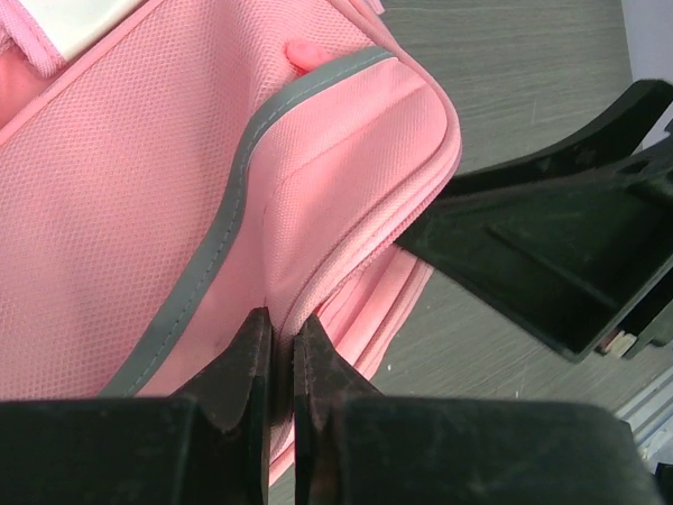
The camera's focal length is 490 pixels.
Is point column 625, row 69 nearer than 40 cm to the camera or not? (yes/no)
No.
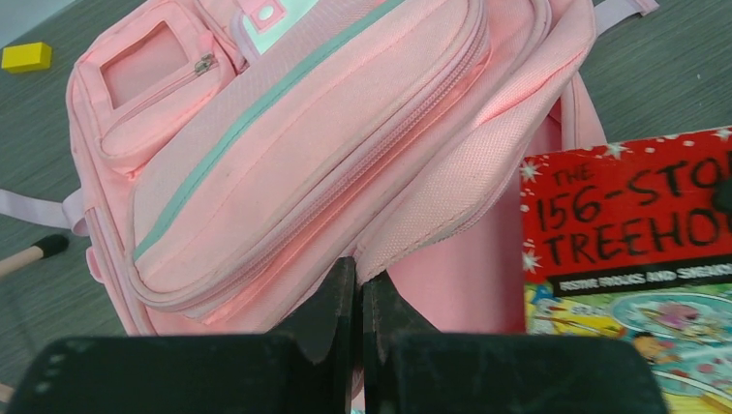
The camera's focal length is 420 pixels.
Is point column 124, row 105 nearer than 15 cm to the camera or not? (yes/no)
No.
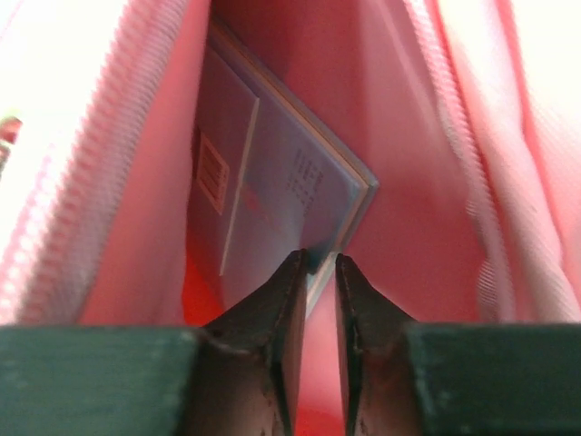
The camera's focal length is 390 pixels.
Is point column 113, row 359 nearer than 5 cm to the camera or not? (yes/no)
Yes.
